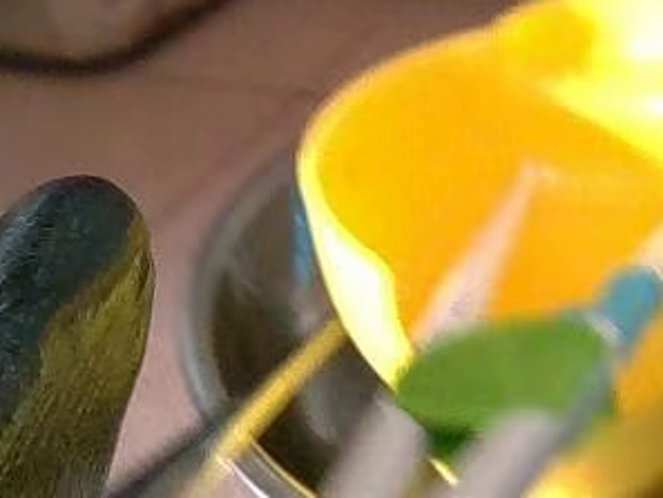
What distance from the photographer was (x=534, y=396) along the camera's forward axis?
10.5 centimetres

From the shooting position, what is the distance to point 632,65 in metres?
0.21

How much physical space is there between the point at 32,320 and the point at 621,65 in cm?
17.7

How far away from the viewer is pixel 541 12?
221mm

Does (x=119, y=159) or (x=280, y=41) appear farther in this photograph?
(x=280, y=41)

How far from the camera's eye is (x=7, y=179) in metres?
0.31

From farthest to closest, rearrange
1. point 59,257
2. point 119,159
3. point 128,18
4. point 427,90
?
point 128,18, point 119,159, point 427,90, point 59,257

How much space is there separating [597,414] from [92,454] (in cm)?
5.7

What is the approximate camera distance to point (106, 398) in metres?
0.09

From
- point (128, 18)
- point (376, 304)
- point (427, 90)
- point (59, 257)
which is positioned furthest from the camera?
point (128, 18)

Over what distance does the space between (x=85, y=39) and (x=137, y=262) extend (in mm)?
281

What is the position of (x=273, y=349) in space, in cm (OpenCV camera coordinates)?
(-1.2, 2.1, 19.5)

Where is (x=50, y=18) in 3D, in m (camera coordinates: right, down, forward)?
(-0.107, -0.088, 0.347)

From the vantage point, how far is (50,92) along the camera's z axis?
1.186 ft

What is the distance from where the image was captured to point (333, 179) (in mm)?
179

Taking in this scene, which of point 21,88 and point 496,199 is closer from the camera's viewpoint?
point 496,199

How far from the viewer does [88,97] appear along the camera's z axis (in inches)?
13.92

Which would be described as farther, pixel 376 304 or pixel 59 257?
pixel 376 304

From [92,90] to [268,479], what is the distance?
0.779 feet

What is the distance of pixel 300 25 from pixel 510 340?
0.29 m

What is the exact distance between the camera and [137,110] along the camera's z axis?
0.34m

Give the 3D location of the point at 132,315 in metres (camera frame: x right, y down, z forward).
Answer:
(-0.020, 0.007, 0.093)

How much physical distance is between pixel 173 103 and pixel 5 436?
0.28 m
